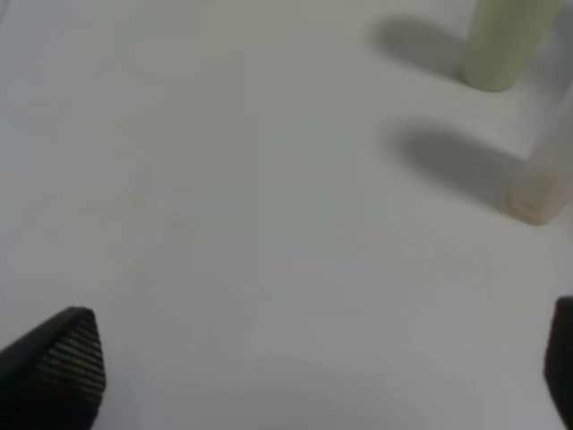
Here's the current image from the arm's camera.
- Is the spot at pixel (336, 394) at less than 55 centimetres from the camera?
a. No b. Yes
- b. Yes
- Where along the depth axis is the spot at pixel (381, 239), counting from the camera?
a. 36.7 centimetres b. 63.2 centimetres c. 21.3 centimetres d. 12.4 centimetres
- a. 36.7 centimetres
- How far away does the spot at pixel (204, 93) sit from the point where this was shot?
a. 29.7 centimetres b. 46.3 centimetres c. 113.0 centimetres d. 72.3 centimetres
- b. 46.3 centimetres
